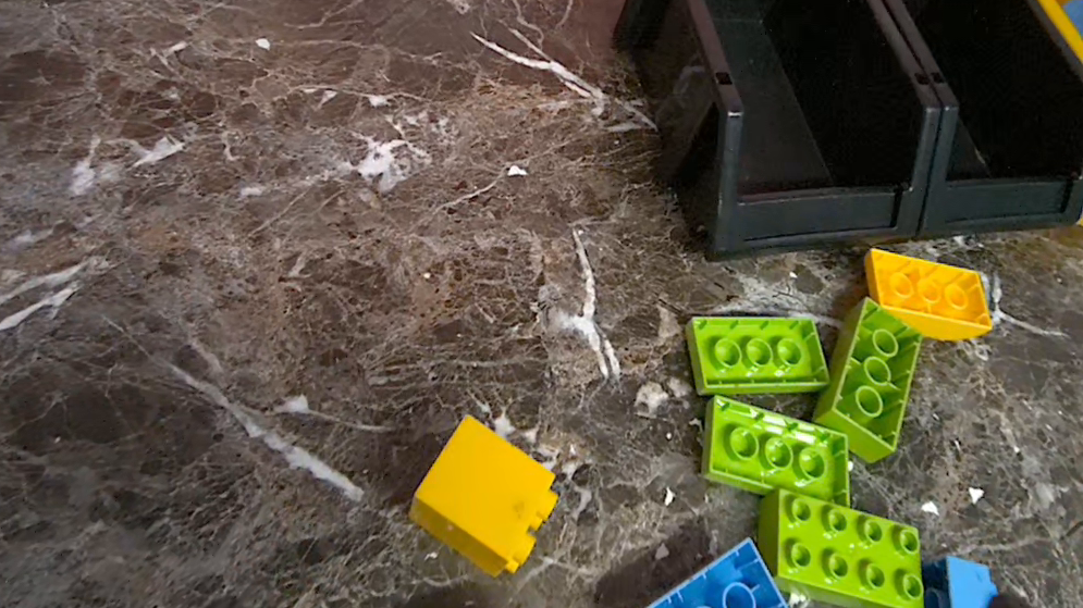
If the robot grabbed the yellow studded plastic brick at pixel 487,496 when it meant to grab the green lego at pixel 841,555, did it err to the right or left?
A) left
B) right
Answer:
A
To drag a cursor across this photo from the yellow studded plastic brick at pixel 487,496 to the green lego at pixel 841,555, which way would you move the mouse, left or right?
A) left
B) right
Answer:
B
